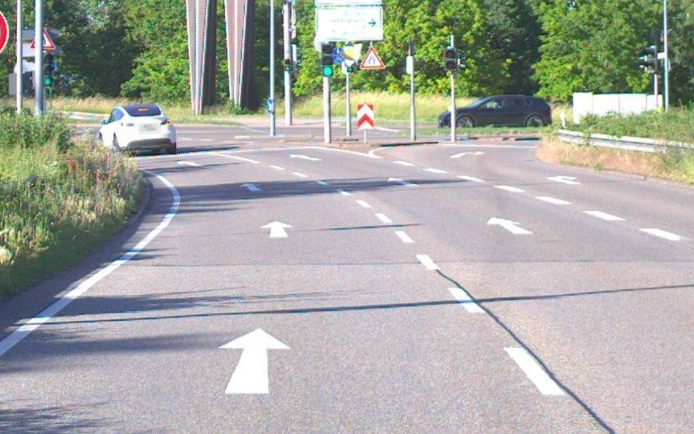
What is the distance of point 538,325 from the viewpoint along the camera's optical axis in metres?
20.5

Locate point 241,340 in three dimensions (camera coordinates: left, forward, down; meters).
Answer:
(0.74, 19.23, 0.86)

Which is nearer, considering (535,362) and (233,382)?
(233,382)

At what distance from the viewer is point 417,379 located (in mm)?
16556

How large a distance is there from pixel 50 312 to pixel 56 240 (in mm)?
6565

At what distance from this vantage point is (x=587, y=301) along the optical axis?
2352 cm

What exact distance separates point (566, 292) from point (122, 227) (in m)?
12.8

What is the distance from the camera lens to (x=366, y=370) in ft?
56.4

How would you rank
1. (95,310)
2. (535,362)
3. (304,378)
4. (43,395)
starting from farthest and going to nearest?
1. (95,310)
2. (535,362)
3. (304,378)
4. (43,395)

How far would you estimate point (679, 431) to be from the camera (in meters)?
13.9

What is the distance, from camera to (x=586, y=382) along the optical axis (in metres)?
16.5

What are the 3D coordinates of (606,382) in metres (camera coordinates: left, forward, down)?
(-1.54, 16.47, 0.98)

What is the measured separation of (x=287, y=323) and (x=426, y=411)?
6.20 meters

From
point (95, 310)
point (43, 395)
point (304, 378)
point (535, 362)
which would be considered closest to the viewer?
point (43, 395)

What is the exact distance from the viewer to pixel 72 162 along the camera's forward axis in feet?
131

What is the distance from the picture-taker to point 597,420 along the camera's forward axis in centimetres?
1447

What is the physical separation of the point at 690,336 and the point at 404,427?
5.94 meters

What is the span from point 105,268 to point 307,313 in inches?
278

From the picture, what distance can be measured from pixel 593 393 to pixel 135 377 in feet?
9.21

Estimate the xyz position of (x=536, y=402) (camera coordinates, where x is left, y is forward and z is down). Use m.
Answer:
(-1.05, 15.22, 1.01)

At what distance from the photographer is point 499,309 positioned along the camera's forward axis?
22379mm

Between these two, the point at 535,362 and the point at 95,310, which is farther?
the point at 95,310

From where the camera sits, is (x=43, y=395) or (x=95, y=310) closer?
(x=43, y=395)
